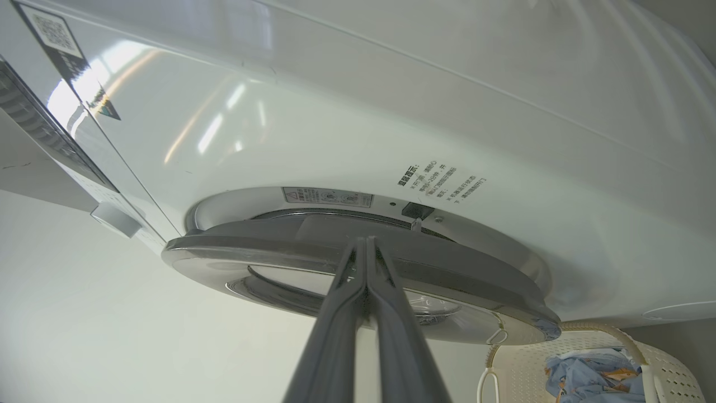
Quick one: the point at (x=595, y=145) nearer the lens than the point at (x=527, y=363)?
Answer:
yes
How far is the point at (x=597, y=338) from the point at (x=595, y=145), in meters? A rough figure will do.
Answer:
0.36
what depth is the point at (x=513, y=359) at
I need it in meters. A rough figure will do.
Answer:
0.51
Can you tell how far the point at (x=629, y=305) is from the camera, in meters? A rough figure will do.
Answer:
0.29
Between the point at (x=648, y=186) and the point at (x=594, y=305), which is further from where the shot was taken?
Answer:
point at (x=594, y=305)
